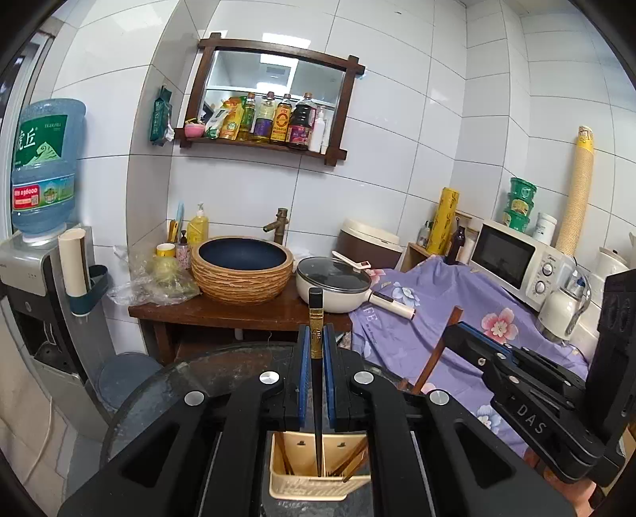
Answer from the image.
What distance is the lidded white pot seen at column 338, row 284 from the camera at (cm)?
I'd say 83.1 centimeters.

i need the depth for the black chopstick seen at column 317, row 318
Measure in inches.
About 4.8 inches.

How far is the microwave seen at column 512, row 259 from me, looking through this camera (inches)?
Approximately 30.2 inches.

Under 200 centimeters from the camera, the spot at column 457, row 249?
Yes

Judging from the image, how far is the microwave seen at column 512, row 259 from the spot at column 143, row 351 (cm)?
Around 155.4 centimeters, point to point.

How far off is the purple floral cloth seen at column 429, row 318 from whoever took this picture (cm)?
I'd say 83.2 centimeters.

